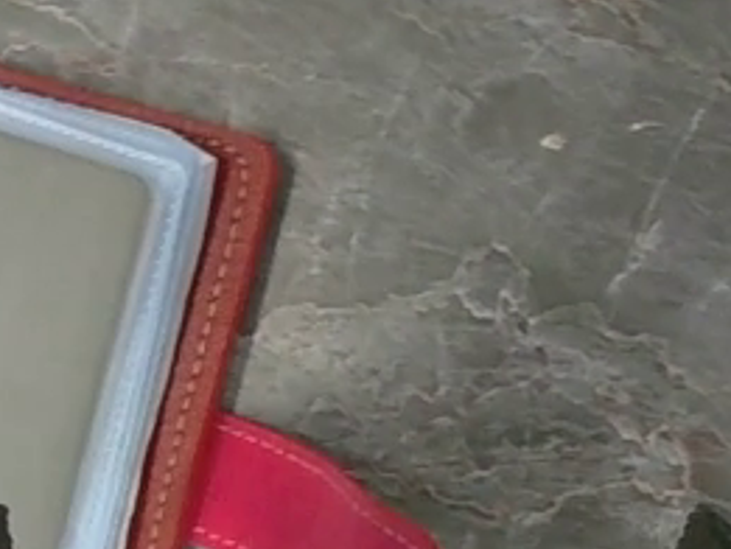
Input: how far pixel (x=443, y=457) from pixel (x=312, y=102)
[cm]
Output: 5.6cm
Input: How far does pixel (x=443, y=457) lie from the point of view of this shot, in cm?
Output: 18.0cm
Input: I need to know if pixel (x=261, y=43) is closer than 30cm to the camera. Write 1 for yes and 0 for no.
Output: 1
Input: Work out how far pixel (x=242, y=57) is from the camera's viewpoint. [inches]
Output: 7.3in
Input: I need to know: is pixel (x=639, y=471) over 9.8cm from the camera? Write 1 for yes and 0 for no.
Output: 1
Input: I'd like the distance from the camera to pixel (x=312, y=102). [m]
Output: 0.183m
